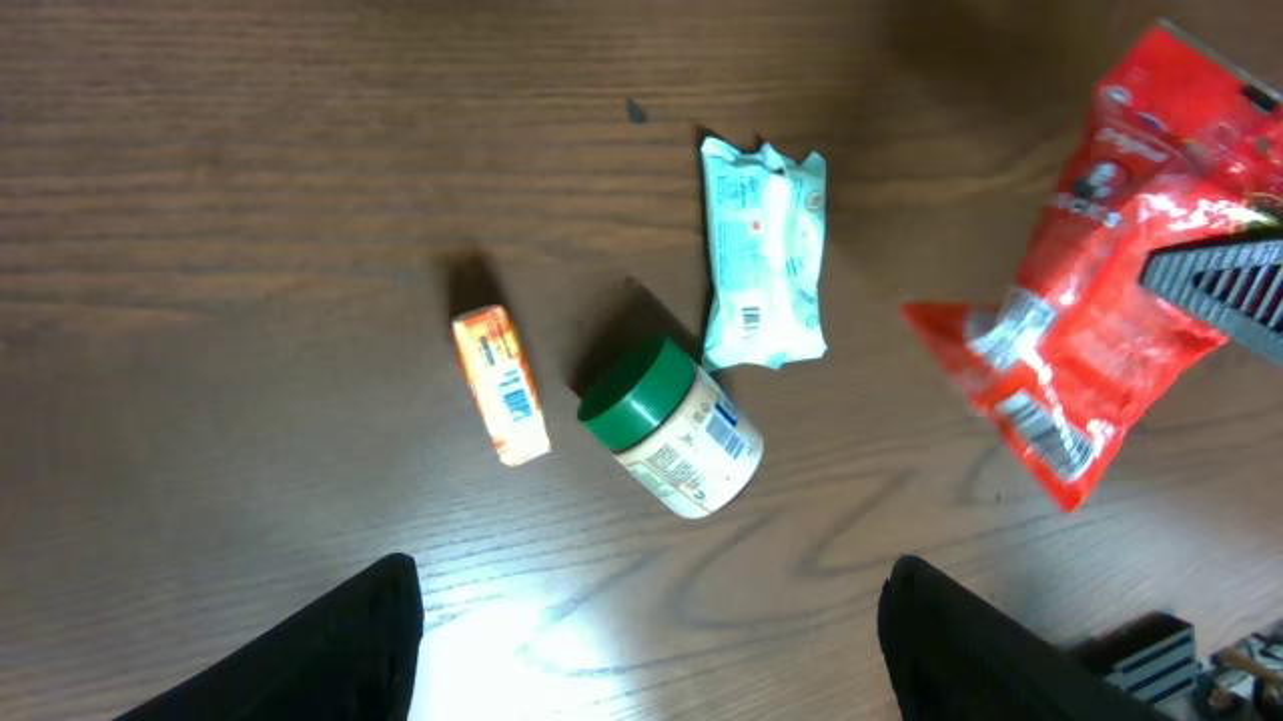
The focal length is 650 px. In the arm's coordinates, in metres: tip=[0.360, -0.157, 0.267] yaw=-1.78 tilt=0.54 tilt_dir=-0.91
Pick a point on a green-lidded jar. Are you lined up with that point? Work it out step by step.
Green-lidded jar: at (662, 417)
Going straight down, the gripper lands at: (461, 396)
Error right in the picture ~ 0.089 m
Error up in the picture ~ -0.006 m
Picture right, in the arm's axes = (cos(yaw), sin(yaw)) = (cos(-1.78), sin(-1.78)) = (-0.208, -0.978)
Picture up, in the arm's axes = (-sin(yaw), cos(yaw)) = (0.978, -0.208)
Move = error right * picture right + error up * picture up = 0.089 * (-0.208, -0.978) + (-0.006) * (0.978, -0.208) = (-0.024, -0.086) m
Target = tip + move = (0.360, -0.157) + (-0.024, -0.086) = (0.336, -0.243) m
Distance to move = sqrt((-0.024)**2 + (-0.086)**2) = 0.089 m
Lined up (within 0.02 m)? 0.089 >= 0.02, so no
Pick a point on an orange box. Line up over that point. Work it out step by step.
Orange box: at (496, 369)
Going straight down, the gripper lands at: (461, 396)
Error right in the picture ~ 0.011 m
Error up in the picture ~ 0.019 m
Picture right, in the arm's axes = (cos(yaw), sin(yaw)) = (cos(-1.78), sin(-1.78)) = (-0.208, -0.978)
Picture up, in the arm's axes = (-sin(yaw), cos(yaw)) = (0.978, -0.208)
Move = error right * picture right + error up * picture up = 0.011 * (-0.208, -0.978) + 0.019 * (0.978, -0.208) = (0.016, -0.015) m
Target = tip + move = (0.360, -0.157) + (0.016, -0.015) = (0.376, -0.172) m
Distance to move = sqrt(0.016**2 + (-0.015)**2) = 0.022 m
Lined up before the move (within 0.02 m)? 0.022 >= 0.02, so no
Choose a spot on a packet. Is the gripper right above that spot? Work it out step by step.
Packet: at (764, 191)
Going straight down, the gripper lands at: (461, 396)
Error right in the picture ~ 0.167 m
Error up in the picture ~ 0.117 m
Picture right, in the arm's axes = (cos(yaw), sin(yaw)) = (cos(-1.78), sin(-1.78)) = (-0.208, -0.978)
Picture up, in the arm's axes = (-sin(yaw), cos(yaw)) = (0.978, -0.208)
Move = error right * picture right + error up * picture up = 0.167 * (-0.208, -0.978) + 0.117 * (0.978, -0.208) = (0.080, -0.188) m
Target = tip + move = (0.360, -0.157) + (0.080, -0.188) = (0.440, -0.345) m
Distance to move = sqrt(0.080**2 + (-0.188)**2) = 0.204 m
Lined up (within 0.02 m)? 0.204 >= 0.02, so no
